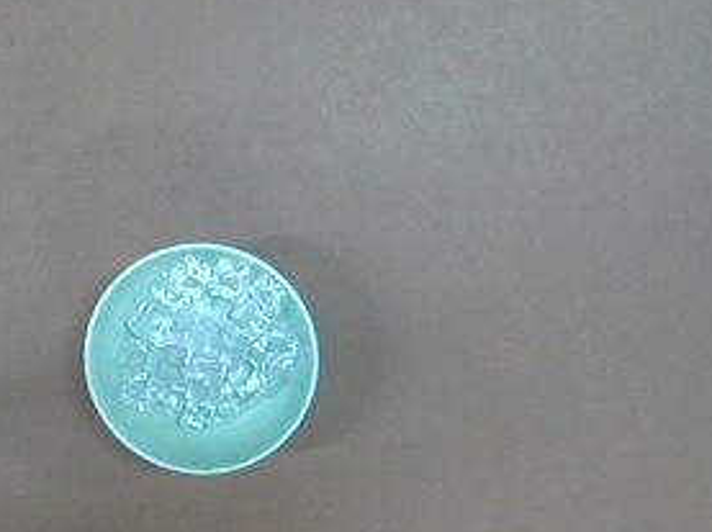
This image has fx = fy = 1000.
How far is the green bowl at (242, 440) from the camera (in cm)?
58.2
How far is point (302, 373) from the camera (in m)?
0.58
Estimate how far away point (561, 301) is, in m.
0.62
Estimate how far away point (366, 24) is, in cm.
58.7
